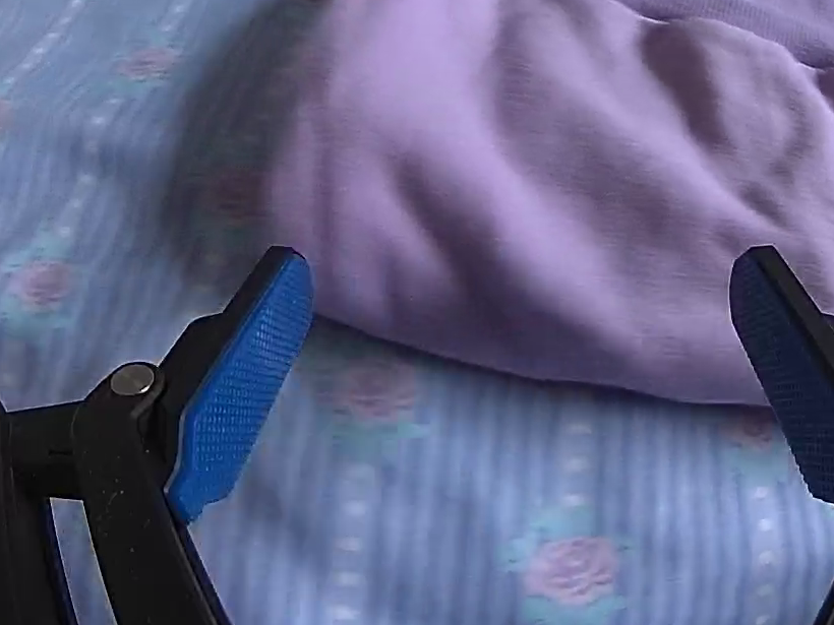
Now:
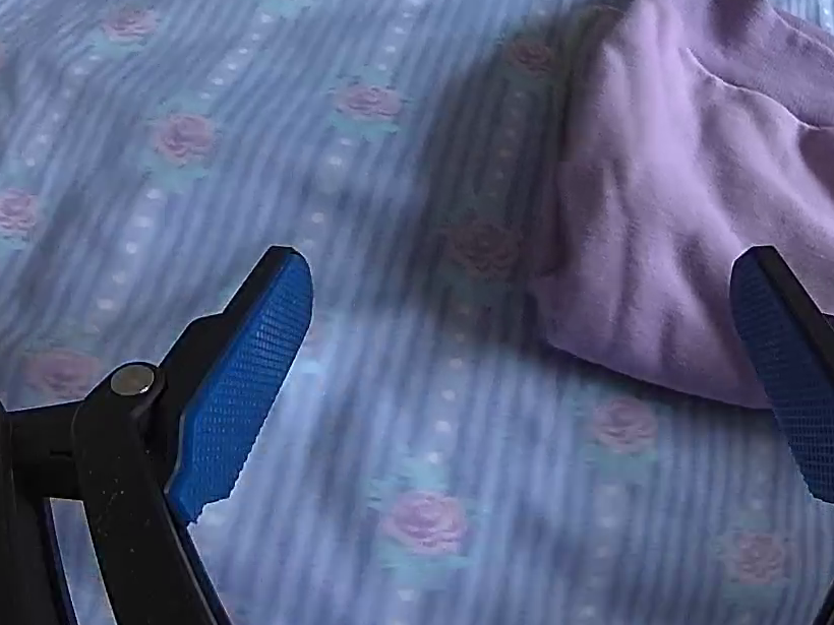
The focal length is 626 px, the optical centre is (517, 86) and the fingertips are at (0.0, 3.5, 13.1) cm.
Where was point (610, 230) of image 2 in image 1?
[301, 156]
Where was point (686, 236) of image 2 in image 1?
[398, 158]
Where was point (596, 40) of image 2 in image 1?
out of view
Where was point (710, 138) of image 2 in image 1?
[506, 48]
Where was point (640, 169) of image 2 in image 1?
[345, 84]
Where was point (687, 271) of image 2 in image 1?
[407, 202]
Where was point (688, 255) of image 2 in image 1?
[406, 182]
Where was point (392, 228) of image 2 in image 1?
[143, 180]
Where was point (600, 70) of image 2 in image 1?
out of view
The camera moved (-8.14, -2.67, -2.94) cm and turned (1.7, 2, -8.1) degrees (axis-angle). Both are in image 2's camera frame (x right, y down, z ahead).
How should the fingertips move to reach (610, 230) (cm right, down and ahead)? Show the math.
Match in image 1: (301, 156)
Lens distortion: small
With the camera's turn undone = (301, 156) rotated by (-1.7, -2, 8.1) degrees = (266, 143)
Parallax in x = 266 - 610 = -344 px
Pixels from centre = 266 - 517 = -251 px
Depth = (focal length * move right - pixels from centre * move ahead) / parallax = (626 * (-8.14) - (-251) * (-2.94)) / (-344) = (-5095.64 - 737.94) / (-344) = -5833.58 / (-344) = 17.0 cm
Right of the camera = (x - centre x) * depth / focal length = (610 - 517) * 17.0 / 626 = 2.5 cm
Down from the camera = (y - centre y) * depth / focal length = (230 - 86) * 17.0 / 626 = 3.9 cm
Offset = (right, down, depth) - fingertips = (2.5, 3.9, 17.0) - (0.0, 3.5, 13.1) = (2.5, 0.4, 3.9) cm
If I closed now, would that point be between the fingertips? no
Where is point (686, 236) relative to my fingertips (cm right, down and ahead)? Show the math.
Match in image 1: (398, 158)
Lens distortion: small
With the camera's turn undone = (398, 158) rotated by (-1.7, -2, 8.1) degrees = (364, 158)
Parallax in x = 364 - 686 = -322 px
Pixels from centre = 364 - 517 = -153 px
Depth = (focal length * move right - pixels from centre * move ahead) / parallax = (626 * (-8.14) - (-153) * (-2.94)) / (-322) = (-5095.64 - 449.82) / (-322) = -5545.46 / (-322) = 17.2 cm
Right of the camera ~ 4.8 cm
Down from the camera ~ 4.3 cm
Offset = (right, down, depth) - fingertips = (4.8, 4.3, 17.2) - (0.0, 3.5, 13.1) = (4.8, 0.8, 4.1) cm
If I closed now, would that point be between the fingertips? no
